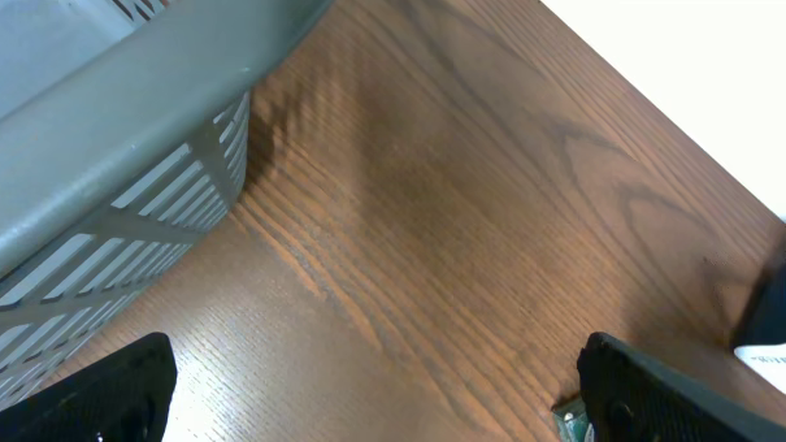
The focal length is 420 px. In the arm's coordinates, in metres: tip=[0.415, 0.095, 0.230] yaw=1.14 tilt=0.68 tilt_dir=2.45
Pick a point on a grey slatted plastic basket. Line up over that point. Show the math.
Grey slatted plastic basket: at (103, 96)
Where the gripper would land: (306, 311)
Error right in the picture ≈ -0.056 m
Error up in the picture ≈ 0.050 m
Picture right, in the arm's axes = (cos(yaw), sin(yaw)) = (cos(1.14), sin(1.14)) = (0.418, 0.909)
Picture up, in the arm's axes = (-sin(yaw), cos(yaw)) = (-0.909, 0.418)
Move = error right × picture right + error up × picture up = -0.056 × (0.418, 0.909) + 0.050 × (-0.909, 0.418) = (-0.069, -0.030) m
Target = tip + move = (0.415, 0.095) + (-0.069, -0.030) = (0.346, 0.065) m
Length of the move = √((-0.069)² + (-0.030)²) = 0.075 m
Already lined up (within 0.02 m)? 0.075 ≥ 0.02, so no
